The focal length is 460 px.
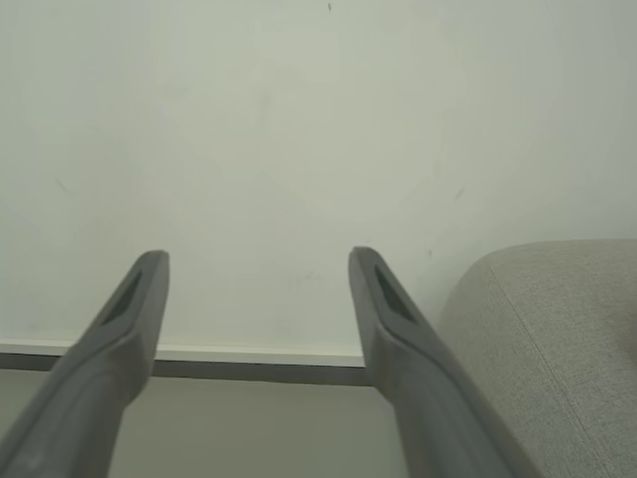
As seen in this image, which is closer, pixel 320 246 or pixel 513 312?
pixel 513 312

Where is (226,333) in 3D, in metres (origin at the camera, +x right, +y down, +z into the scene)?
(-0.153, 0.157, 0.743)

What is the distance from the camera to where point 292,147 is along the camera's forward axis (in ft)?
2.005

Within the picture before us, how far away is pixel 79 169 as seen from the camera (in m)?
0.632

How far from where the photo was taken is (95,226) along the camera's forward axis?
0.667 metres

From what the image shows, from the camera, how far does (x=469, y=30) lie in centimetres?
54.9

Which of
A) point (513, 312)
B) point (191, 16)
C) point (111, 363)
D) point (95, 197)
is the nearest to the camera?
point (111, 363)

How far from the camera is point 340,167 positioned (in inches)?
24.44

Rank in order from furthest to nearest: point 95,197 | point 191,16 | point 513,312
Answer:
point 95,197, point 191,16, point 513,312

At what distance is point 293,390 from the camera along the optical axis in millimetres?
759

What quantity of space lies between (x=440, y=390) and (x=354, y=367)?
2.302ft

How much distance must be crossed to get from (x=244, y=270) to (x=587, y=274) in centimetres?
44.0

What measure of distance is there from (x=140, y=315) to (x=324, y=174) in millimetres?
546

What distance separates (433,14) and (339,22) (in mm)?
107

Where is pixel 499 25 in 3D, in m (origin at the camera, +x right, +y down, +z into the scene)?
(0.208, -0.246, 0.546)

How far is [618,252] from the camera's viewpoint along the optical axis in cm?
48.5

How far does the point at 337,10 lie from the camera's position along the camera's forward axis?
21.43 inches

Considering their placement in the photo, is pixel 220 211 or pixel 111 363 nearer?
pixel 111 363

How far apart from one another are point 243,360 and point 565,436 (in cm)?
52.8

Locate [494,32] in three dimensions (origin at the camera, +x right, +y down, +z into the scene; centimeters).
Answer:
(20.3, -23.9, 54.9)

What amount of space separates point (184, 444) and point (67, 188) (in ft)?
1.389

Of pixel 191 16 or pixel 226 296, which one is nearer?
pixel 191 16

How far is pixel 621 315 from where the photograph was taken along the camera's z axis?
0.390 meters
